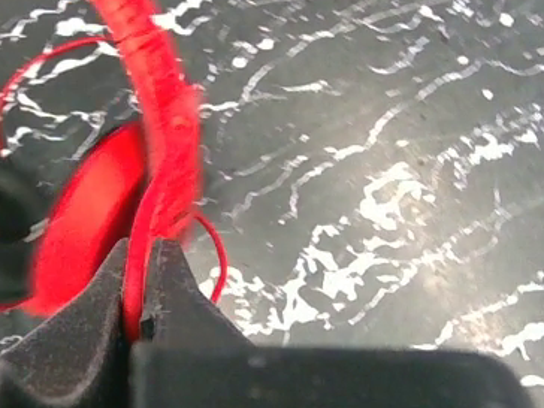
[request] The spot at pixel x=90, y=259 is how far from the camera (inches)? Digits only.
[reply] 8.2
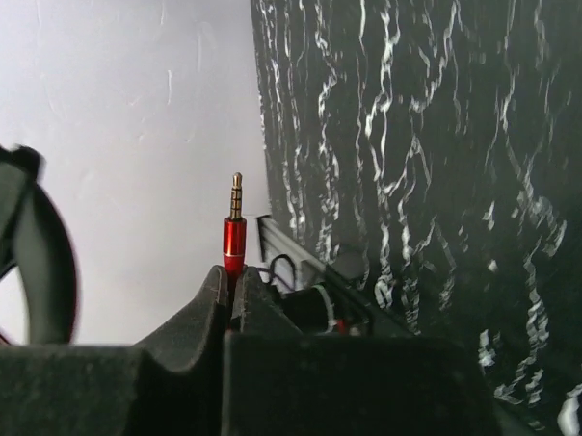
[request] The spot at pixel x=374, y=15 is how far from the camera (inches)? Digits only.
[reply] 14.5
